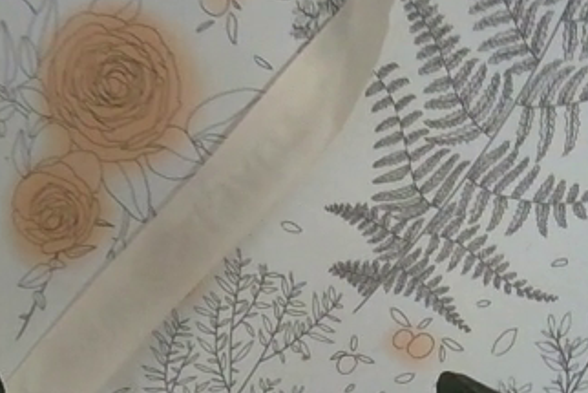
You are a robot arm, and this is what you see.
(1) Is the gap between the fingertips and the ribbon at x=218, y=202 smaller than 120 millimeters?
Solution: yes
